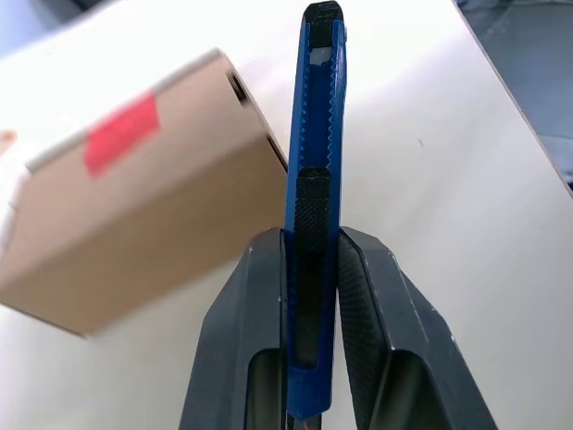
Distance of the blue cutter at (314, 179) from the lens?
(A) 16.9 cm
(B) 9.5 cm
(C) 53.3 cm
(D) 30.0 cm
B
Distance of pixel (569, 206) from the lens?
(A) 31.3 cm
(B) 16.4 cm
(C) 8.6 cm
B
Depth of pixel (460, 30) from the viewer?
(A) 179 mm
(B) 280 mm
B
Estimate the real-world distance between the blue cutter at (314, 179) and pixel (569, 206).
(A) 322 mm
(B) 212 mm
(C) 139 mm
C
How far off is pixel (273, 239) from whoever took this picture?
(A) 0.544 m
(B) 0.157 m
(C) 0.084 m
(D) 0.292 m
C
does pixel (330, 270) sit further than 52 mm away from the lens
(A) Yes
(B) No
A
